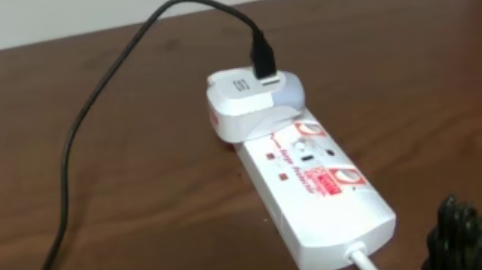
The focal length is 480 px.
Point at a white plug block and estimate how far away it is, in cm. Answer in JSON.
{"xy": [332, 215], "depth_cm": 28.1}
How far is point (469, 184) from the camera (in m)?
0.323
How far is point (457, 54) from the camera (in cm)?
47.0
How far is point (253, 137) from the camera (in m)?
0.349
